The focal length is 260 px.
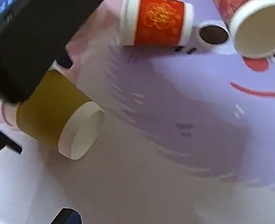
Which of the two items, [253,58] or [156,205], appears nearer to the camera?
[156,205]

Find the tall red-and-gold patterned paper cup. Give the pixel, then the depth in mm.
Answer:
[241,7], 274 mm

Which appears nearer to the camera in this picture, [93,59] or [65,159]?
[65,159]

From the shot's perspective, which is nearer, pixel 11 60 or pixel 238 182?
pixel 11 60

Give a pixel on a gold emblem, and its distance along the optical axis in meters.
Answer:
(158,19), 0.289 meters

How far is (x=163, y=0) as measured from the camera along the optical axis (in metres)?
0.29

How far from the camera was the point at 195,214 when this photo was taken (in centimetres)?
23.5

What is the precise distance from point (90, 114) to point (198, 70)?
0.16 meters

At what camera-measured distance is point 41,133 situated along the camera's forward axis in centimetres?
23.7

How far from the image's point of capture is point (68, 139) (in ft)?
0.75

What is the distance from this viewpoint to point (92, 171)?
0.26m

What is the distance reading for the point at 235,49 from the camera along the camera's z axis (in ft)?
1.03

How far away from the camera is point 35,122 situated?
0.762ft

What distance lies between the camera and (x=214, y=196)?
0.795ft

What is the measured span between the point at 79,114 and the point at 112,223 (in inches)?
4.28

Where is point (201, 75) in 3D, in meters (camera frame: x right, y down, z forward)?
(0.079, -0.045, 0.314)

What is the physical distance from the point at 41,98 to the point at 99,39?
0.511 ft

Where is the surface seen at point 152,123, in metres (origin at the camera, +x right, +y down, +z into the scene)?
(0.017, 0.012, 0.286)

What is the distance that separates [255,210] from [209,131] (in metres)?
0.10
